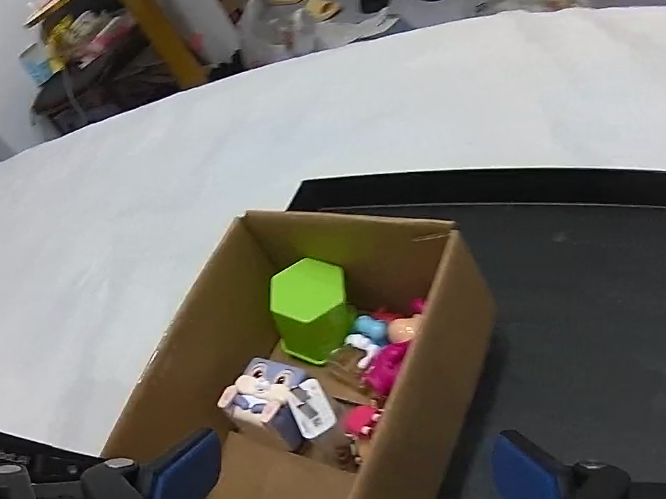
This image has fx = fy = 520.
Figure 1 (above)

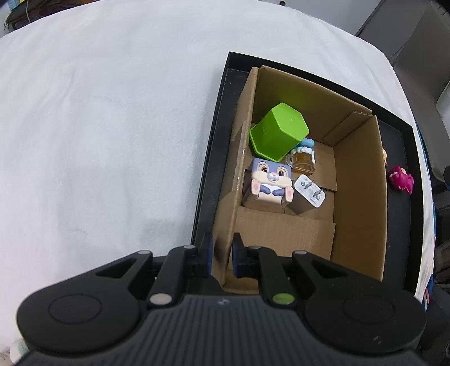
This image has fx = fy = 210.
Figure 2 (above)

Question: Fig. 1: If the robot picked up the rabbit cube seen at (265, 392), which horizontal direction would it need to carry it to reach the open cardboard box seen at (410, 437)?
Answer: right

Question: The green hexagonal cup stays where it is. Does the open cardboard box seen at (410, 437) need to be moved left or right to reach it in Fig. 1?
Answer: left

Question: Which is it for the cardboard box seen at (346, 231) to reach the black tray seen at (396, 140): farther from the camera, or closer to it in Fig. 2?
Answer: farther

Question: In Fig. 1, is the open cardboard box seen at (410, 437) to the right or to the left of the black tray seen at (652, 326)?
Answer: left

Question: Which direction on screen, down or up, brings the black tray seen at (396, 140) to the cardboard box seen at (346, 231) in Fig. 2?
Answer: down

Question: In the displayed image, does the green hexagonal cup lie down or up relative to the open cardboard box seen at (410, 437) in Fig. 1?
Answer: up

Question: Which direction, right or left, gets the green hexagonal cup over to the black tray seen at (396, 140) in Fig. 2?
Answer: right

